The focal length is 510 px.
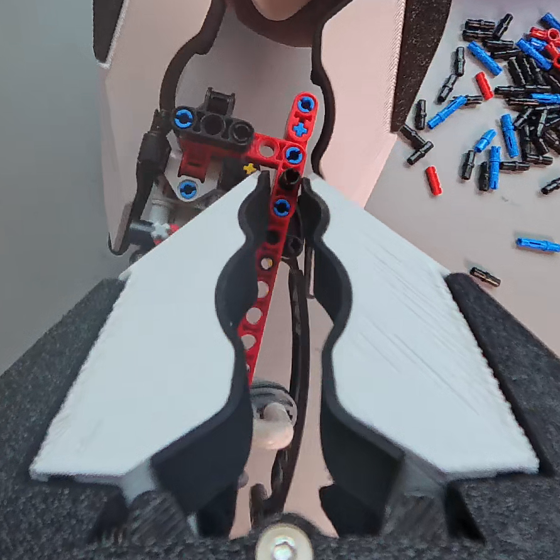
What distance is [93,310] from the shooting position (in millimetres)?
89

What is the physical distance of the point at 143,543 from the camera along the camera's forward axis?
5.6 centimetres

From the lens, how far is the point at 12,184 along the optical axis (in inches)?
9.48

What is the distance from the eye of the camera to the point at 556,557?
0.06 m

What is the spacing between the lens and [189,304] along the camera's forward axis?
0.296 ft

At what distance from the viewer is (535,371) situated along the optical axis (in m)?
0.08
